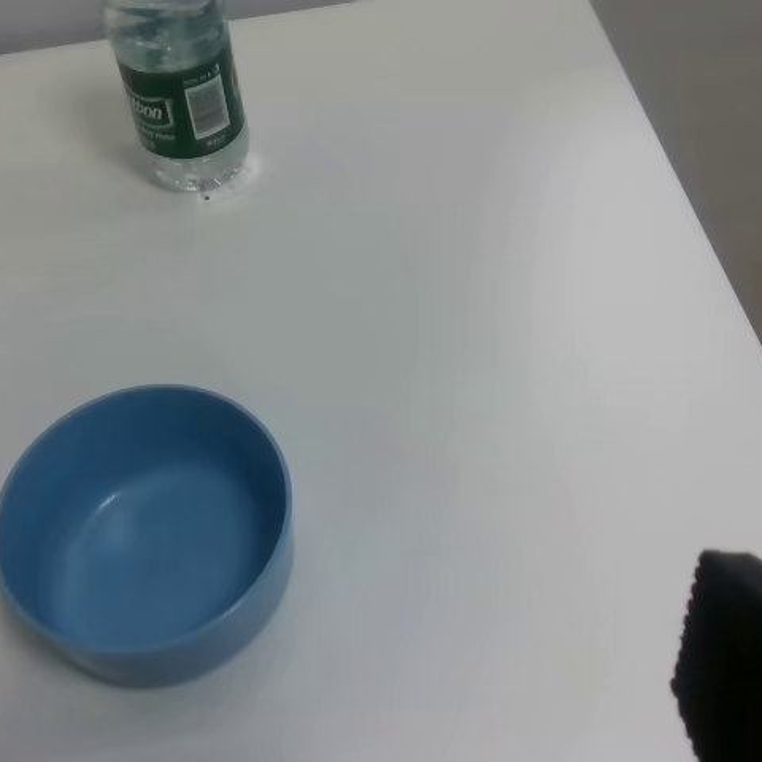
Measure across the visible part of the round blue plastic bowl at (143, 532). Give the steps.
Actual size ≈ 11.5 cm
Edges: (49, 429), (254, 634)
Apparent size = √((254 − 49)² + (634 − 429)²) = 290 px
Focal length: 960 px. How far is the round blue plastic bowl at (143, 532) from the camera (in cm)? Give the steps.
Depth = focal length × actual size / apparent size = 960 × 11.5 / 290 = 38.1 cm
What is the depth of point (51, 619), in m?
0.379
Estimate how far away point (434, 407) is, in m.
0.441
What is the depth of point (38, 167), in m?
0.565
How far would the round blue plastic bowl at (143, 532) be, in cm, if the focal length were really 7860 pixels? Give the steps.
Depth = focal length × actual size / apparent size = 7860 × 11.5 / 290 = 311.7 cm
